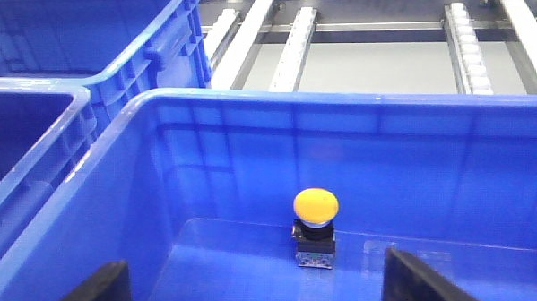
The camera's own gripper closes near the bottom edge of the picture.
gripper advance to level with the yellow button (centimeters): 23.0
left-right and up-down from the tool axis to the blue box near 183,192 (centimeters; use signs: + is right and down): -6.7, 10.5
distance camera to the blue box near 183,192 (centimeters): 43.9
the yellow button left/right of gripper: right
